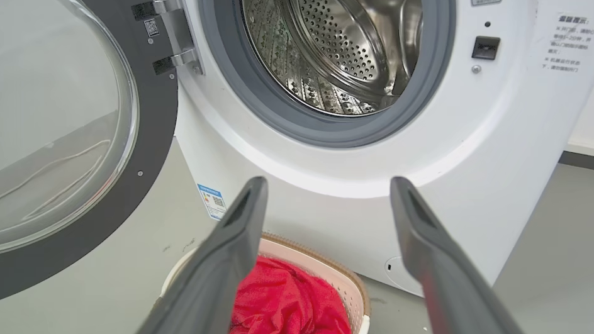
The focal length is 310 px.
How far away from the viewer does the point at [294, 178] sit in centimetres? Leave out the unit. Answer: 53.7
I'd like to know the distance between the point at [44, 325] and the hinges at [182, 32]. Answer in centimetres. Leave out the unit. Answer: 64.8
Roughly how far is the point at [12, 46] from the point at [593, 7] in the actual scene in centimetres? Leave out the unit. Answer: 56.4
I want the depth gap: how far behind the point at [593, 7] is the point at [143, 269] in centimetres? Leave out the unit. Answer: 50.8
